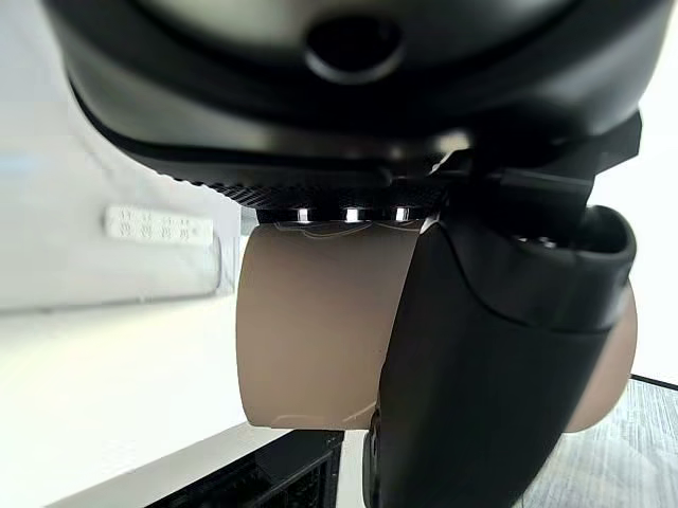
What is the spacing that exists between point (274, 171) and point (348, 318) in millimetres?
44

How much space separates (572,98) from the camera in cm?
4.7

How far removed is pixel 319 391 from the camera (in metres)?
0.090

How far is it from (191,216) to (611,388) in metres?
0.756

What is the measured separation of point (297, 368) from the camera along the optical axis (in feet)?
0.293

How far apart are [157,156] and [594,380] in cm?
11.7

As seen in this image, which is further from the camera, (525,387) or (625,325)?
(625,325)

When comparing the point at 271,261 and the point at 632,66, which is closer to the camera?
the point at 632,66

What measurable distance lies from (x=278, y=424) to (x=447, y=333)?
59mm

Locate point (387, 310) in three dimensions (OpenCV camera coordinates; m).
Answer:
(0.009, 0.012, 0.088)

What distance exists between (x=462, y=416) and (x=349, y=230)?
0.184ft

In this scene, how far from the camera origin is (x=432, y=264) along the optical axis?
6.8cm

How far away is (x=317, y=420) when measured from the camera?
0.092 meters

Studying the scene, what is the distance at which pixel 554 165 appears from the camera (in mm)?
55

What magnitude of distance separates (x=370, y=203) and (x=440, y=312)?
0.114ft

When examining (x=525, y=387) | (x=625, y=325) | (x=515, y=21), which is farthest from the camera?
(x=625, y=325)

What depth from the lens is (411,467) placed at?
0.077m

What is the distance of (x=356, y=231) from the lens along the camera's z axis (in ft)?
0.310

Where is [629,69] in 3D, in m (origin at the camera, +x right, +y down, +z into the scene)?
(0.040, -0.029, 0.045)

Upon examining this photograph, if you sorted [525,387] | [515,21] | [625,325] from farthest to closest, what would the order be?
1. [625,325]
2. [525,387]
3. [515,21]

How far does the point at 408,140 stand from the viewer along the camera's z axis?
0.055m

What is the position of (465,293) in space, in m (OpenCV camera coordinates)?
(0.022, 0.005, 0.062)

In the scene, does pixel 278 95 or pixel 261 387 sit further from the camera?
pixel 261 387
